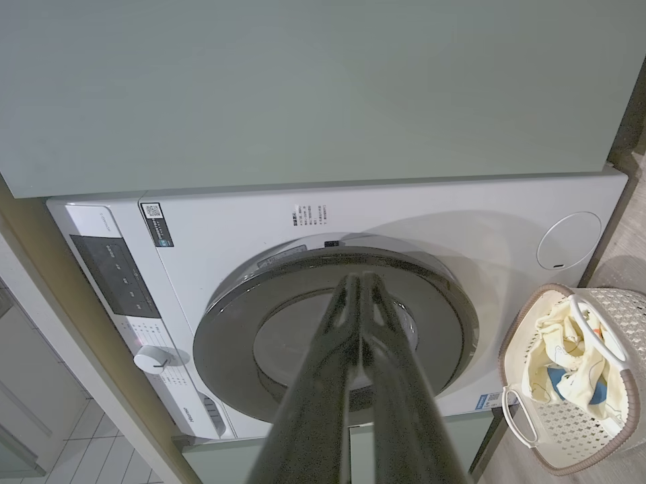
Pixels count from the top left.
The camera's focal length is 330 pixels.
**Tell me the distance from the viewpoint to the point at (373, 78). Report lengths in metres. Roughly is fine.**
~0.34 m

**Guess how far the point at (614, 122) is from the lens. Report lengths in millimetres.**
~371 mm

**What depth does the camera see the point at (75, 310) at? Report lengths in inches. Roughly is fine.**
~21 in

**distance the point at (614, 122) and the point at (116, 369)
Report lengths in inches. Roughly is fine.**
~33 in

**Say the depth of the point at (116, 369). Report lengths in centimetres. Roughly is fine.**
~60 cm

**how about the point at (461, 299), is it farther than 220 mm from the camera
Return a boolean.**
true

